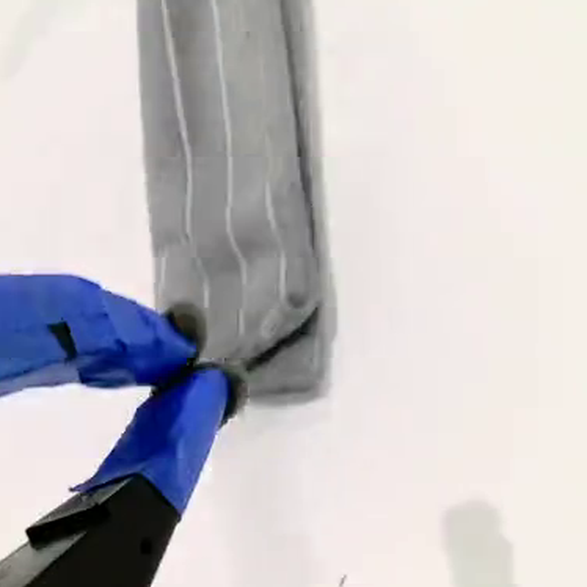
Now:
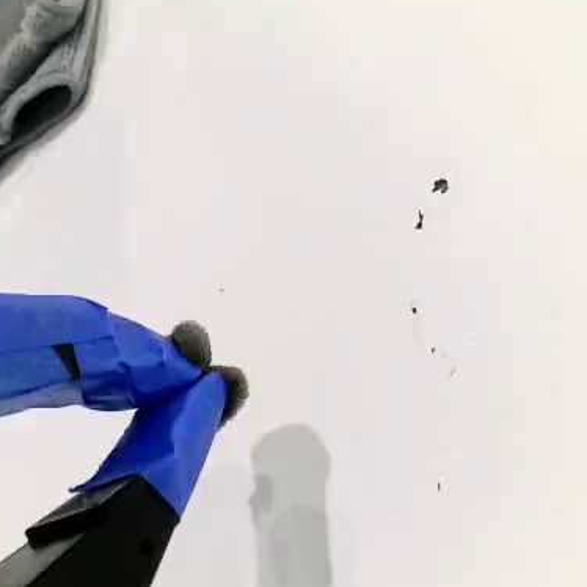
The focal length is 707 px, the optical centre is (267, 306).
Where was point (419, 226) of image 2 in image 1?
out of view
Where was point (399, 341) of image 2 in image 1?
out of view
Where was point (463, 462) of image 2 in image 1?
out of view
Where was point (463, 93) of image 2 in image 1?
out of view
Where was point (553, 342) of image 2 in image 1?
out of view
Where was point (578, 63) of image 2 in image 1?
out of view
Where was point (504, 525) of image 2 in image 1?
out of view
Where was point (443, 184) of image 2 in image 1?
out of view
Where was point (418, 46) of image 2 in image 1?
out of view
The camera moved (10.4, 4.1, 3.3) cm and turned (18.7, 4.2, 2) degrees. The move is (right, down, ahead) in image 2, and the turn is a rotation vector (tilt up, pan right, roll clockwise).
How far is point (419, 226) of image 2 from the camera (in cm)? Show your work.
Same point in image 1: out of view, so can't triangulate
Depth ≈ 15.4 cm
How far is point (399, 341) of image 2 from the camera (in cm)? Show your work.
Same point in image 1: out of view, so can't triangulate
Depth ≈ 14.7 cm
